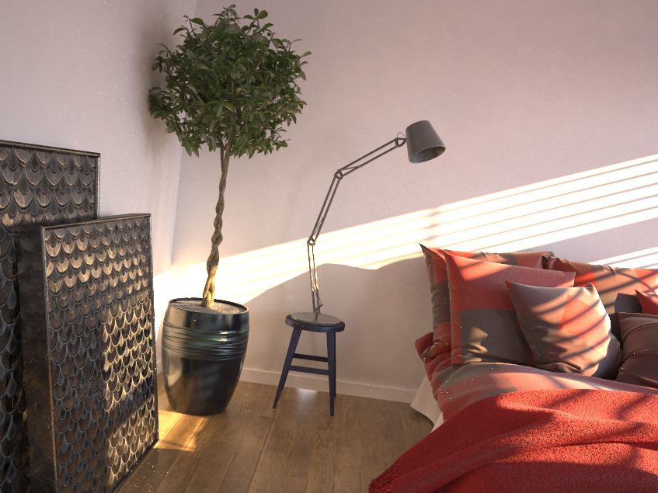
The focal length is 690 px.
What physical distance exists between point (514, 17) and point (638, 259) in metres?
1.57

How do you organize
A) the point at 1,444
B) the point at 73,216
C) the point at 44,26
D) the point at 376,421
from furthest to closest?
the point at 376,421, the point at 73,216, the point at 44,26, the point at 1,444

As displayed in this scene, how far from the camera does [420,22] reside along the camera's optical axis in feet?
12.9

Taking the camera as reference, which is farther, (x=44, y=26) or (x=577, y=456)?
(x=44, y=26)

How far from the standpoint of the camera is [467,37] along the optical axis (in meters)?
3.94

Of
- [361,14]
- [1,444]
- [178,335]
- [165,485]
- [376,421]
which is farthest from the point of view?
[361,14]

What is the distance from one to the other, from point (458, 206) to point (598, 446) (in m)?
2.12

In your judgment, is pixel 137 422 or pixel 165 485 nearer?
pixel 165 485

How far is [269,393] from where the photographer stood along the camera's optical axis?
13.0 feet

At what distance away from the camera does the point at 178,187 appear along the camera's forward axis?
13.4ft

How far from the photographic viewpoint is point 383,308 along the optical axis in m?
4.08

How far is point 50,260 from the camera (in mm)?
2072

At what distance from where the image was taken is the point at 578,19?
12.8 feet

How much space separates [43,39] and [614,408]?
2.28m

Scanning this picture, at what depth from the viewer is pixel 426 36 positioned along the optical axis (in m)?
3.94

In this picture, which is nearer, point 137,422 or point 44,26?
point 44,26

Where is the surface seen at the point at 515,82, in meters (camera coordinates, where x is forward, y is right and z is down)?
(3.94, 1.06, -0.93)

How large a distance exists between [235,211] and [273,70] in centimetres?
99

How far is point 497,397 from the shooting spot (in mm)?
2487

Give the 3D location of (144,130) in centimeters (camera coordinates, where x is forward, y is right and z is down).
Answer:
(334, -88, -55)

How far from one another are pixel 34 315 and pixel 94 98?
1.03 metres

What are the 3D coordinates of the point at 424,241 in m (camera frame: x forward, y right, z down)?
(4.04, 0.56, -0.03)

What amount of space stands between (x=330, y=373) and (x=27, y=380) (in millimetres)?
1913
